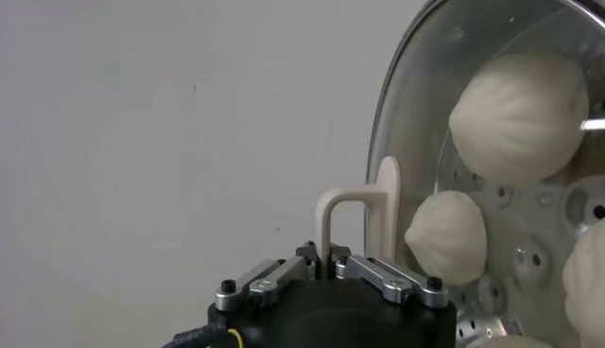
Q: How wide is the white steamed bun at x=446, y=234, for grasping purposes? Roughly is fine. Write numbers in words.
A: Six centimetres.
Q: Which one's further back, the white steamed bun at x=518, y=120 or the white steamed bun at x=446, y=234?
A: The white steamed bun at x=446, y=234.
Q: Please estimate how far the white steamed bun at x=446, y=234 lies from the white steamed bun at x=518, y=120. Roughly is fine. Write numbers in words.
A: Eleven centimetres.
